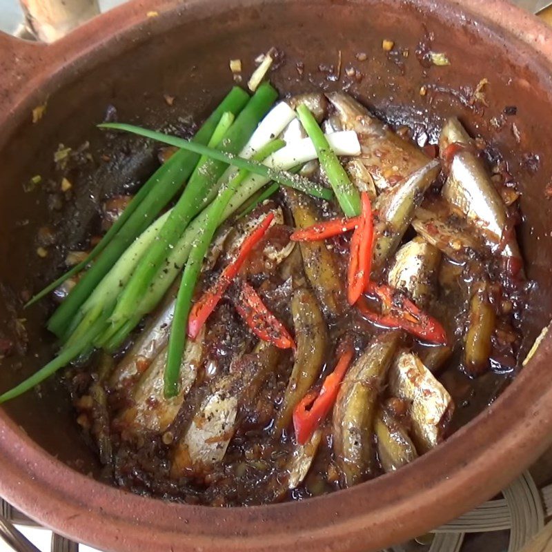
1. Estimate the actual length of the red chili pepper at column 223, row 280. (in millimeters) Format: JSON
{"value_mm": 51}
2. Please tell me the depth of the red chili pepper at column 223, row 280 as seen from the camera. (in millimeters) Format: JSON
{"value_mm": 341}
